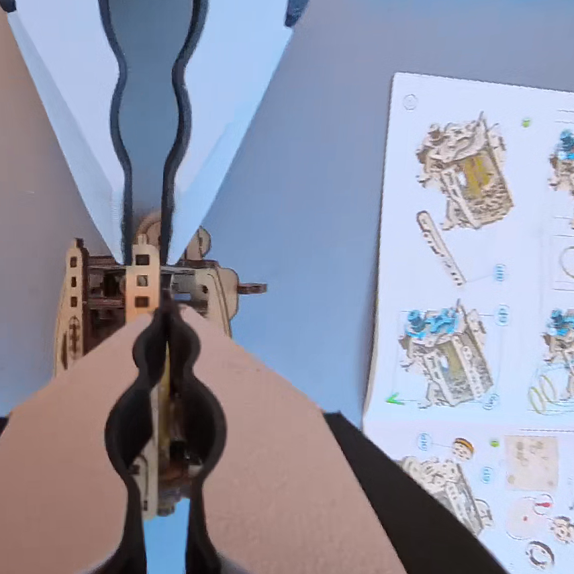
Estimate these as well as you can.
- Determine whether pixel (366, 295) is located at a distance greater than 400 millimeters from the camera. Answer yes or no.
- No.
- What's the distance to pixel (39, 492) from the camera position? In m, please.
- 0.071 meters, roughly.
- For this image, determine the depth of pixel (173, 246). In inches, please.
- Its depth is about 5.9 inches.
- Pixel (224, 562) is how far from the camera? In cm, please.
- I'd estimate 6.6 centimeters.
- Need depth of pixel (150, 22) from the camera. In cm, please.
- I'd say 23.1 centimeters.
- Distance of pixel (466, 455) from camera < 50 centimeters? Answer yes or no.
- Yes.
